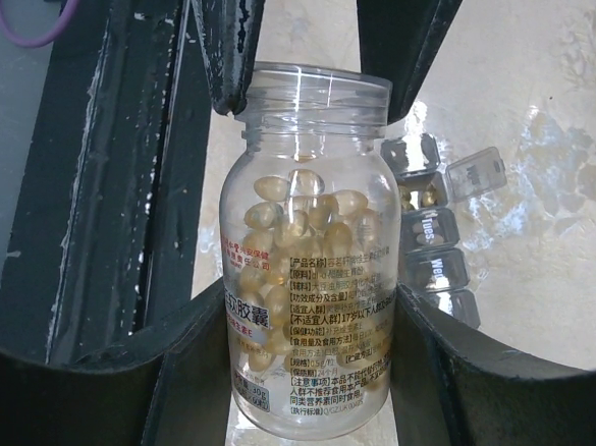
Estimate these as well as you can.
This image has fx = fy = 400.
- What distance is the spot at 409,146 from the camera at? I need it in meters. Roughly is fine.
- About 0.29 meters.
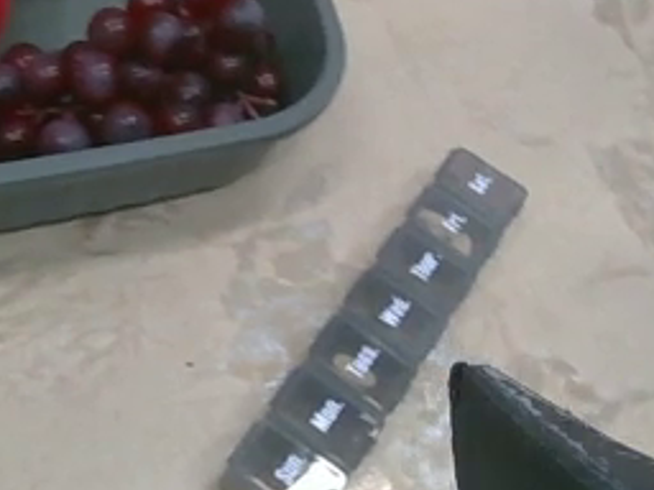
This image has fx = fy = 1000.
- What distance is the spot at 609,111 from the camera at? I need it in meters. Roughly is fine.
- About 0.55 meters.
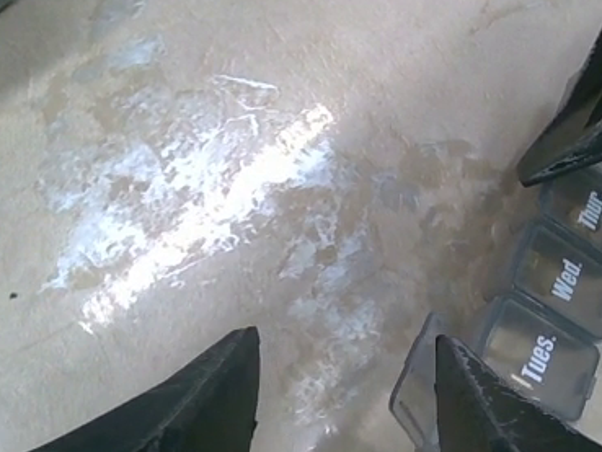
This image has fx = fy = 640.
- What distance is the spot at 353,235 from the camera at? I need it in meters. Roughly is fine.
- About 0.23 meters.
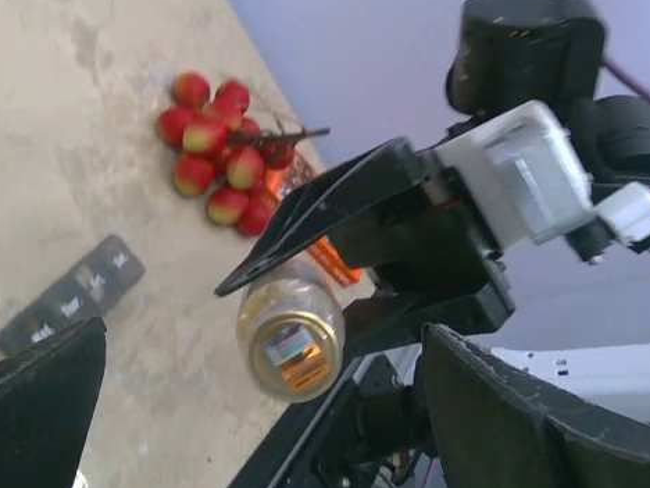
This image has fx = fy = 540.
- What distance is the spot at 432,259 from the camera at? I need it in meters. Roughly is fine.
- About 0.27 meters.
